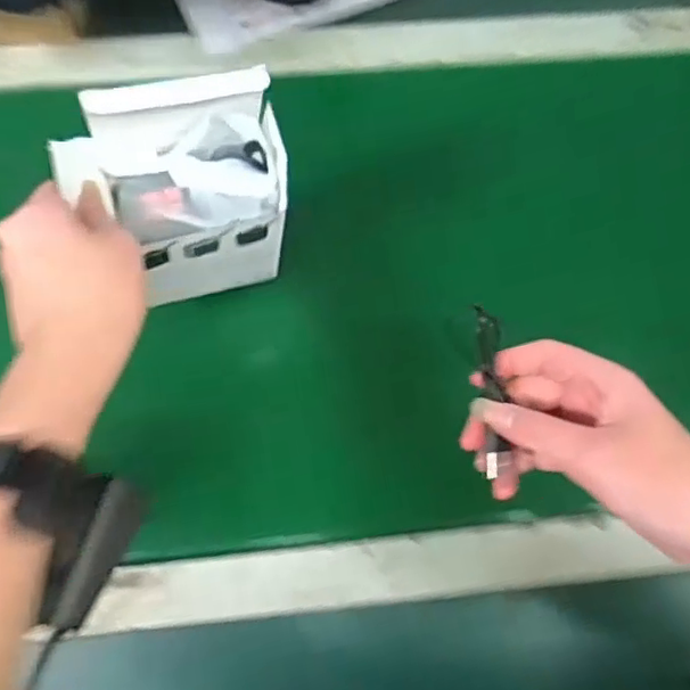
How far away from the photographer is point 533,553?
468 millimetres

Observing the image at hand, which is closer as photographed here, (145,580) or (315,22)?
(145,580)

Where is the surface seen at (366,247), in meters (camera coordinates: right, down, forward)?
(0.019, -0.085, 0.599)

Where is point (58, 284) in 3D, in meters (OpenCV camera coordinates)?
(-0.131, -0.028, 0.328)

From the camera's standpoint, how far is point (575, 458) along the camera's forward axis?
28.1 cm

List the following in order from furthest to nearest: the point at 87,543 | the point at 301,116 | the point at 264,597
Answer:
1. the point at 301,116
2. the point at 264,597
3. the point at 87,543

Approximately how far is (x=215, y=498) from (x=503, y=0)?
1.718 ft

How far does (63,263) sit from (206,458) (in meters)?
0.290

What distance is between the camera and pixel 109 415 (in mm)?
567

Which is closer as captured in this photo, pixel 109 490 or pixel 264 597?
pixel 109 490

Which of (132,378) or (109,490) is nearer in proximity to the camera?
(109,490)

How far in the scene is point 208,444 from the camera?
1.936ft

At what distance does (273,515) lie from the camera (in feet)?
1.926

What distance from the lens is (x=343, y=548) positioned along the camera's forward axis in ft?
1.558

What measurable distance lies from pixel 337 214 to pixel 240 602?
1.043ft

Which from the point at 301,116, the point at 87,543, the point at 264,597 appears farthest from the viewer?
the point at 301,116

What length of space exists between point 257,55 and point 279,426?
0.328m

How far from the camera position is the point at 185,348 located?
593mm

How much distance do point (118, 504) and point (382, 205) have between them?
350 mm

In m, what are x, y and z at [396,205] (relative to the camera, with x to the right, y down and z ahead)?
(0.045, -0.121, 0.590)

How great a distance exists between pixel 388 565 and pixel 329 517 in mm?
123

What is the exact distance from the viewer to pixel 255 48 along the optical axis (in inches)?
24.18

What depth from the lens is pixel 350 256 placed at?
601mm
